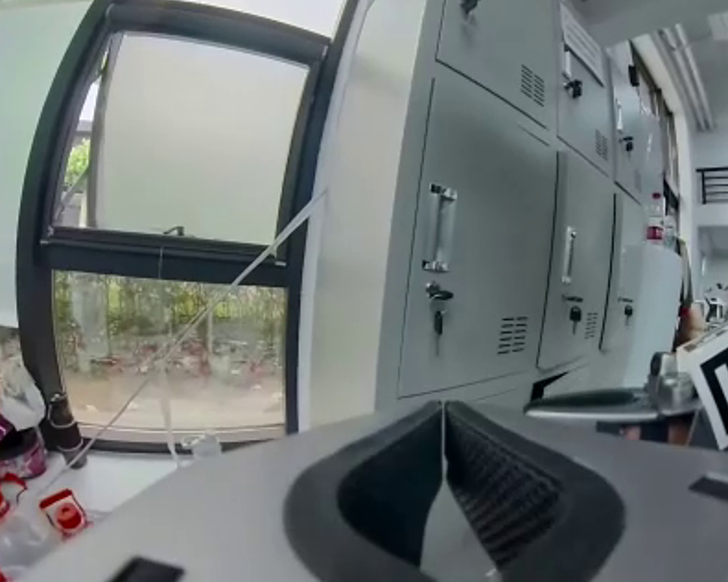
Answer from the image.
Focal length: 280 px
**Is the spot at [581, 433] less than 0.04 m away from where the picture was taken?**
no

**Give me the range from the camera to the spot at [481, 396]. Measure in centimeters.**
roughly 40 cm

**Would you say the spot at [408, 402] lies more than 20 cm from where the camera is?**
yes

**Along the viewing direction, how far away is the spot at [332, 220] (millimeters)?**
roughly 580 mm

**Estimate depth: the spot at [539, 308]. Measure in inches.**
roughly 17 in

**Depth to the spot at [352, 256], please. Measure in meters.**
roughly 0.43 m

